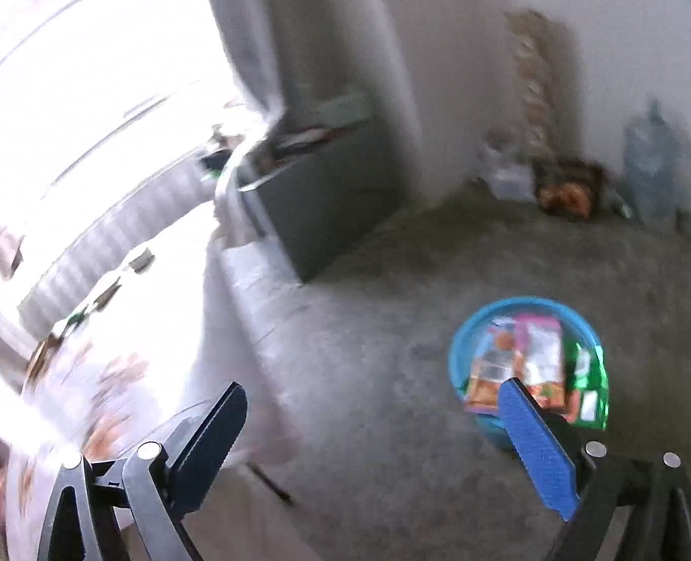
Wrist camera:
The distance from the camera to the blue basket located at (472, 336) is 0.528 m.
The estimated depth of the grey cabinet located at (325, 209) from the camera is 1.149 m.
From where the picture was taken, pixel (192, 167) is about 2.020 m away.
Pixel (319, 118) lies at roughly 1.123 m from the camera.
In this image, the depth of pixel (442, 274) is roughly 0.979 m.
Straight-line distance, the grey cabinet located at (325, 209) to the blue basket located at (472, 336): 0.781 m.
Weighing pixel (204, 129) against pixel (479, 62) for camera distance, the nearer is pixel (479, 62).
